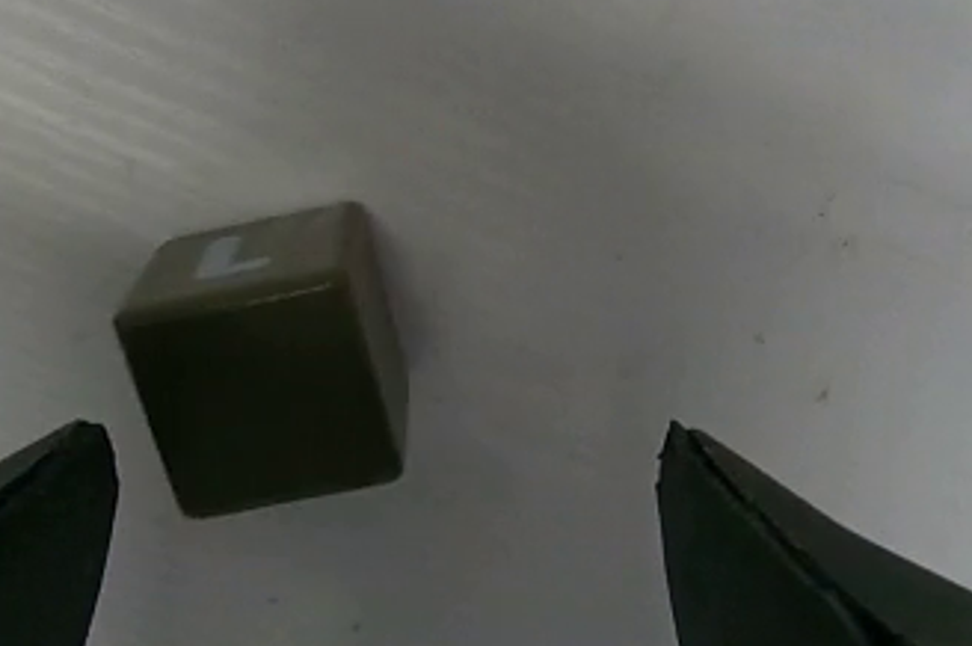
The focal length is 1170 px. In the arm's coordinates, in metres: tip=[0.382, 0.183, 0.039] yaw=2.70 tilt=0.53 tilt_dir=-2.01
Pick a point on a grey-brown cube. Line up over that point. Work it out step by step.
Grey-brown cube: pixel (259, 336)
Going straight down, the gripper lands at: (384, 454)
Offset right in the picture ≈ -0.014 m
Offset up in the picture ≈ 0.019 m
Picture right, in the arm's axes = (cos(yaw), sin(yaw)) = (cos(2.70), sin(2.70)) = (-0.904, 0.427)
Picture up, in the arm's axes = (-sin(yaw), cos(yaw)) = (-0.427, -0.904)
Move = offset right · picture right + offset up · picture up = -0.014 · (-0.904, 0.427) + 0.019 · (-0.427, -0.904) = (0.005, -0.023) m
Goal = tip + move = (0.382, 0.183) + (0.005, -0.023) = (0.387, 0.160) m
Length of the move = √(0.005² + (-0.023)²) = 0.024 m
Lined up before the move (within 0.02 m)? 0.024 ≥ 0.02, so no
